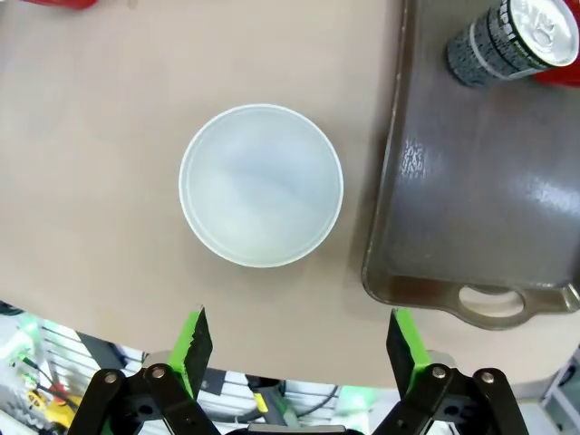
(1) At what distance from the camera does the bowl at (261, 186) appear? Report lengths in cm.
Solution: 26.3 cm
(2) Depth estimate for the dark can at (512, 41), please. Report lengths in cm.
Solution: 13.4 cm
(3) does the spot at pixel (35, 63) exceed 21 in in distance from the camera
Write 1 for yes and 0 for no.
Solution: 0
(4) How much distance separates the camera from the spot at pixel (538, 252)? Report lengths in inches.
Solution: 10.7 in
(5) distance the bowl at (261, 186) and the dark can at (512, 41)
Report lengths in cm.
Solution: 20.9 cm
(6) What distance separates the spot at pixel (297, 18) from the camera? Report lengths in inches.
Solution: 9.0 in
